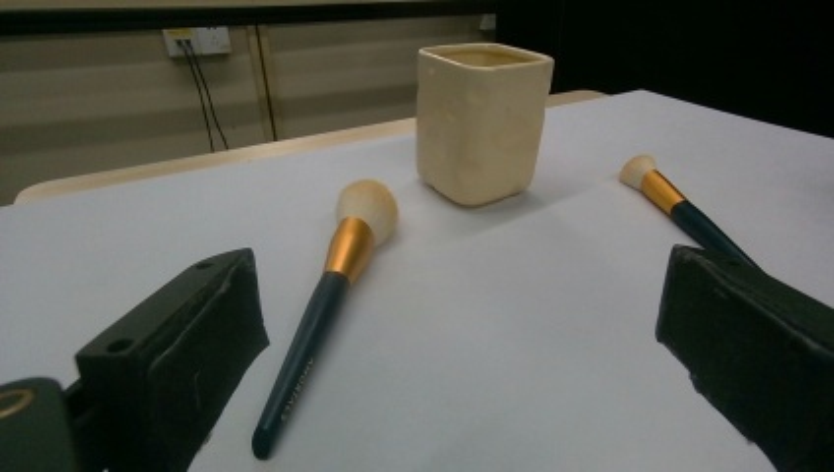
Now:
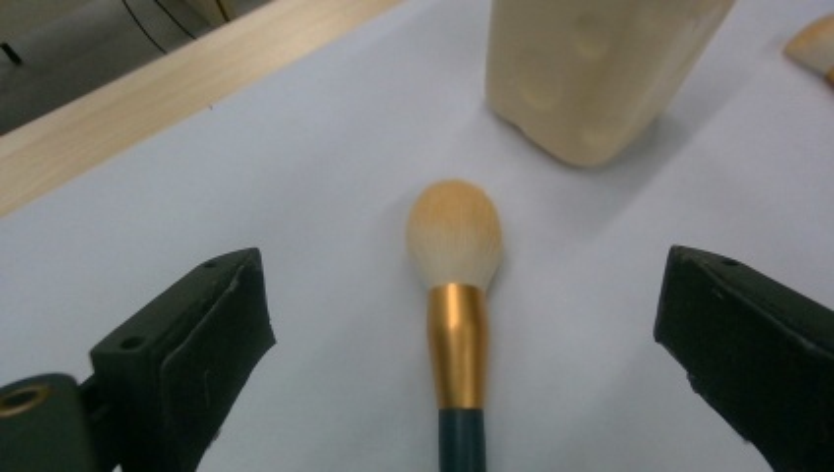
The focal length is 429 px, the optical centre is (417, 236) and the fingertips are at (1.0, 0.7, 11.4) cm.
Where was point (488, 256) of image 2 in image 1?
[381, 213]
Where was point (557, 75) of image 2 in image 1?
[442, 137]
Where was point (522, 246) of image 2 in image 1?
[414, 236]
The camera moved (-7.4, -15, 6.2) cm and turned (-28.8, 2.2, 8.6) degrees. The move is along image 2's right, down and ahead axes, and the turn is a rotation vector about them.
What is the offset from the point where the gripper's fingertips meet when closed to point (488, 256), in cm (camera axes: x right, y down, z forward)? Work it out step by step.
Same point in image 1: (381, 213)
Lens distortion: small
Without the rotation = (381, 213) rotated by (28.8, -2.2, -8.6) degrees = (334, -22)
Shift in y = -22 - 256 = -278 px
Pixels from centre = -22 - 236 = -258 px
Depth = (focal length · move down - pixels from centre · move ahead) / shift = (429 · (-15) - (-258) · 6.2) / (-278) = (-6435 - (-1599.6)) / (-278) = -4835.4 / (-278) = 17.4 cm
Right of the camera = (x - centre x) · depth / focal length = (488 - 417) · 17.4 / 429 = 2.9 cm
Down from the camera = (y - centre y) · depth / focal length = (256 - 236) · 17.4 / 429 = 0.8 cm
Offset = (right, down, depth) - fingertips = (2.9, 0.8, 17.4) - (1.0, 0.7, 11.4) = (1.9, 0.1, 6.0) cm
Between the fingers? no
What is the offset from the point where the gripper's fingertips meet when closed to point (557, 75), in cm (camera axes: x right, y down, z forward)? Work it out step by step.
Same point in image 1: (442, 137)
Lens distortion: small
Without the rotation = (442, 137) rotated by (28.8, -2.2, -8.6) degrees = (391, -149)
Shift in y = -149 - 75 = -224 px
Pixels from centre = -149 - 236 = -385 px
Depth = (focal length · move down - pixels from centre · move ahead) / shift = (429 · (-15) - (-385) · 6.2) / (-224) = (-6435 - (-2387)) / (-224) = -4048 / (-224) = 18.1 cm
Right of the camera = (x - centre x) · depth / focal length = (557 - 417) · 18.1 / 429 = 5.9 cm
Down from the camera = (y - centre y) · depth / focal length = (75 - 236) · 18.1 / 429 = -6.8 cm
Offset = (right, down, depth) - fingertips = (5.9, -6.8, 18.1) - (1.0, 0.7, 11.4) = (4.9, -7.5, 6.7) cm
Between the fingers? no
